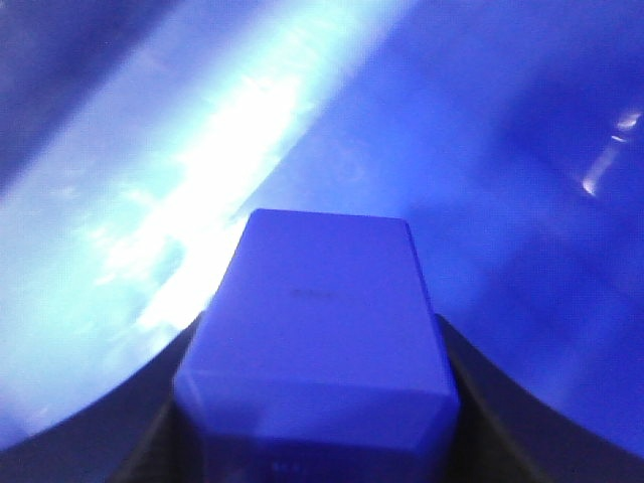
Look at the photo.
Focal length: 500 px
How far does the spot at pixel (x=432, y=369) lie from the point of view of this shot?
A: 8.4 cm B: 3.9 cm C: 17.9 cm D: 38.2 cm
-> A
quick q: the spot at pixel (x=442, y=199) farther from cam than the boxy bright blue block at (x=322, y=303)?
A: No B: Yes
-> B
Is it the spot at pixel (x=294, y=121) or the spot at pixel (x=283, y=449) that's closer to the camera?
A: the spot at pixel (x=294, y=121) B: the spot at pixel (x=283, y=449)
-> B
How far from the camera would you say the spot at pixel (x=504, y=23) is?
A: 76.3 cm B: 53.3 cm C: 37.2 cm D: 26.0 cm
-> D
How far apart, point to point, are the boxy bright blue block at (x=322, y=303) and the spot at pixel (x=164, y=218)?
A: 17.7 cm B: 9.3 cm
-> A
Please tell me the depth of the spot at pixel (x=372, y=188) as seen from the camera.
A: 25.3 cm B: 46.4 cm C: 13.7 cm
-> A
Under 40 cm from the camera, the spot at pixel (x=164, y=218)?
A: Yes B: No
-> A
